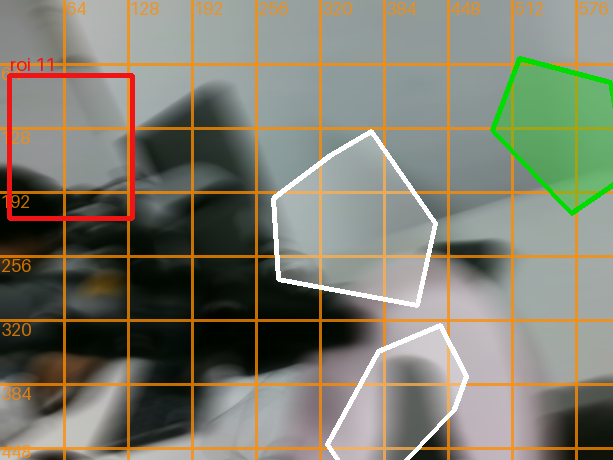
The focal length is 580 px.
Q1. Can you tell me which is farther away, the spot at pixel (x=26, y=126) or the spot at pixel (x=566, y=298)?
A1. spot at pixel (x=26, y=126)

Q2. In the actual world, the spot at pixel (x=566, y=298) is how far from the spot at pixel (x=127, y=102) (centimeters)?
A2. 89.5

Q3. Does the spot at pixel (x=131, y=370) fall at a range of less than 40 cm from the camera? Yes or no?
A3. No.

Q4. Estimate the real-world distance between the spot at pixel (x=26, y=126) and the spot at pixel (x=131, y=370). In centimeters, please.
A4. 168.3

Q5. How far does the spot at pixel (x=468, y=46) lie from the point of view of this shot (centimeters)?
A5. 108.0

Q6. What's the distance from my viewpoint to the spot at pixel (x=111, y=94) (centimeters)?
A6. 117.9

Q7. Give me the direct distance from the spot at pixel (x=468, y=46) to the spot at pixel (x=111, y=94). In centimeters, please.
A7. 70.2

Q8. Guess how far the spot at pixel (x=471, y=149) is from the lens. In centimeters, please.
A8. 116.9

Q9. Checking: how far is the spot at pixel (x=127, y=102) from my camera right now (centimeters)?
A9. 118.5

